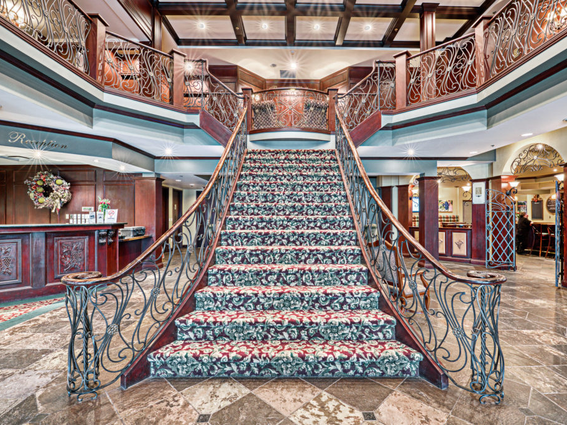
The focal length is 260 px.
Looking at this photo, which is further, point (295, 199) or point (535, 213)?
point (535, 213)

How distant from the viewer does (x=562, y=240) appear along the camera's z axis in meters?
4.98

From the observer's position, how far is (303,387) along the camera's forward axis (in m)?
1.93

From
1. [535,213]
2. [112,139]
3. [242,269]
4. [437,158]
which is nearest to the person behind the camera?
[242,269]

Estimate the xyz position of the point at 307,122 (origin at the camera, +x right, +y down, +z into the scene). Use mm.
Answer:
(795, -2923, 8307)

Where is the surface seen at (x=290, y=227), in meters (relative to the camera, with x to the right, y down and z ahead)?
(0.11, 0.20, 3.52)

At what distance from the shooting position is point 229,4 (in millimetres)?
6373

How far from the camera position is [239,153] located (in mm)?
5355

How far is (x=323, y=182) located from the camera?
14.2 ft

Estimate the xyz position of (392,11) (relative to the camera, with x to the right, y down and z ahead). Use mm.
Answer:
(2784, -5107, 6431)

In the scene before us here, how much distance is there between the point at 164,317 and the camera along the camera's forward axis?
3.33m

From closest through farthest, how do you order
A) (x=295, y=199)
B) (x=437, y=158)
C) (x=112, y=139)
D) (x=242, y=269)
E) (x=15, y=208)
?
(x=242, y=269), (x=295, y=199), (x=112, y=139), (x=437, y=158), (x=15, y=208)

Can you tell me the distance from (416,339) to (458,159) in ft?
21.0

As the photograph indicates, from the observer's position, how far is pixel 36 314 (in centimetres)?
373

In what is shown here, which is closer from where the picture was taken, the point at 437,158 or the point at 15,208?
the point at 437,158

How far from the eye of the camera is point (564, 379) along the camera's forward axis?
196 cm

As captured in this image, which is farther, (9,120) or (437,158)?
(437,158)

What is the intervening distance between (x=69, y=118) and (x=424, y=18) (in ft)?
26.3

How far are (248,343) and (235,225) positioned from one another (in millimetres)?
1623

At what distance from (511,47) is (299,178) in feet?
12.2

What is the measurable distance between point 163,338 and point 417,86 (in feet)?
27.2

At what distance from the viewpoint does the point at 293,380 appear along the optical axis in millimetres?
2013

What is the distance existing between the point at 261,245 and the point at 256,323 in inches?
45.2
